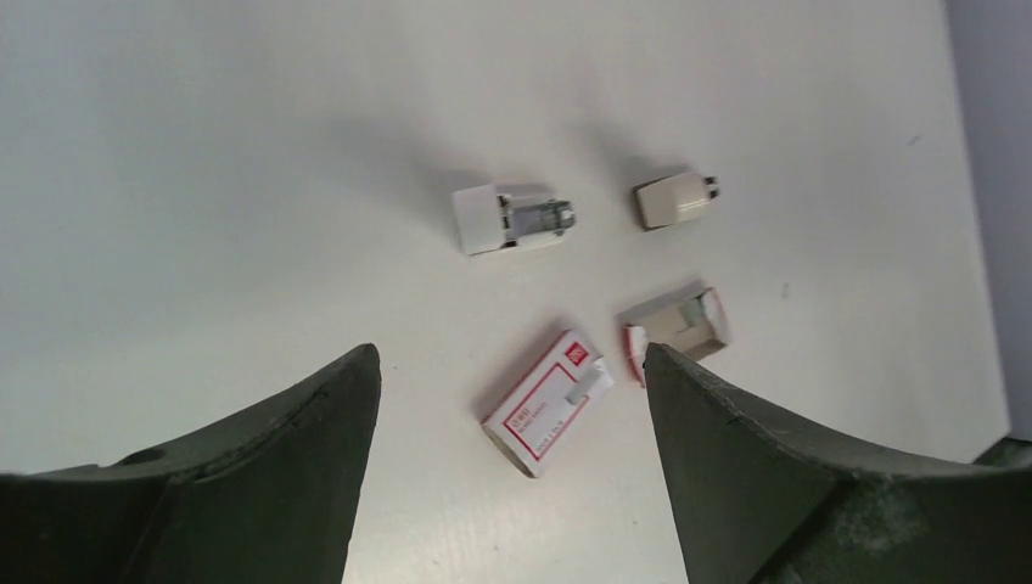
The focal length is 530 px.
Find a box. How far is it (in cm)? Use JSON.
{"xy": [567, 382], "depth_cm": 26.2}
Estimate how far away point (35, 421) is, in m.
0.174
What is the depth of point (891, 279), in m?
0.458
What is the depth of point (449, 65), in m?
0.259
